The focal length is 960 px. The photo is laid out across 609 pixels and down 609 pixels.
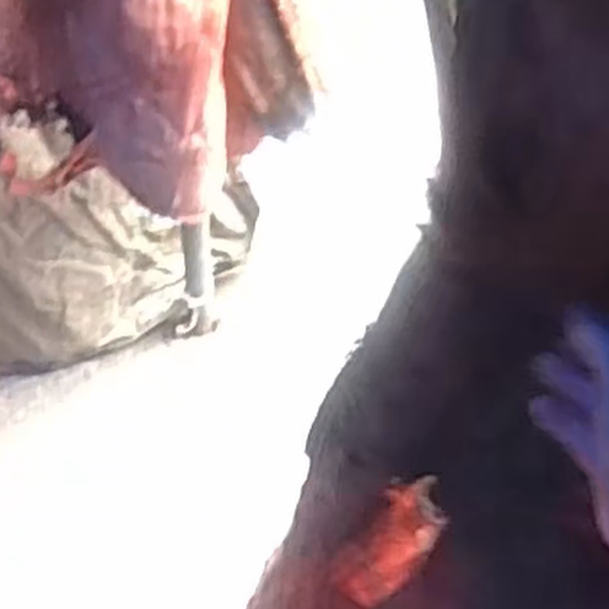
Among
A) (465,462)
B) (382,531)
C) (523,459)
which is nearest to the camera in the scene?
(523,459)

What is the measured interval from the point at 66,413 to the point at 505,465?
1185 mm

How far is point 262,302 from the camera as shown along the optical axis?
5.945 feet

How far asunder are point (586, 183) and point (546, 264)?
8.6 centimetres

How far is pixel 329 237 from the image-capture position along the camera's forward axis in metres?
1.712

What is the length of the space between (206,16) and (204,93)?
0.096 m

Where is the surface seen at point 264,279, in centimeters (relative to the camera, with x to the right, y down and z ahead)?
(-7.4, -4.8, 179.8)

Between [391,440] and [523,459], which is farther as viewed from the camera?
[391,440]

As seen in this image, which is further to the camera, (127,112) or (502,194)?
(127,112)

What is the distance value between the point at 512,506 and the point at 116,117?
0.680 meters

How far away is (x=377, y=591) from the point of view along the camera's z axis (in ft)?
2.833

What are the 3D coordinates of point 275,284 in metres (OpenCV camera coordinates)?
(-0.053, -0.039, 1.789)

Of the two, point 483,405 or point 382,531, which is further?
point 382,531

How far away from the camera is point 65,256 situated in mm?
1461

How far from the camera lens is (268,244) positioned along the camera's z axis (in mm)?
1770

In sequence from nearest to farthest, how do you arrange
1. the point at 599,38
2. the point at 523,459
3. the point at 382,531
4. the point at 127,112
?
the point at 599,38, the point at 523,459, the point at 382,531, the point at 127,112

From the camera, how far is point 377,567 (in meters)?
0.861

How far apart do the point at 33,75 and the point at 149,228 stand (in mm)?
524

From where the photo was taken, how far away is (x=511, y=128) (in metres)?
0.517

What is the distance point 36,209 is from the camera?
1.364 m

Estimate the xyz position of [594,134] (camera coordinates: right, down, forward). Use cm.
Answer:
(14.5, -8.5, 47.0)

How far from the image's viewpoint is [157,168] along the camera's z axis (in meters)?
1.163

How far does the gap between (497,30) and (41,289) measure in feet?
3.660
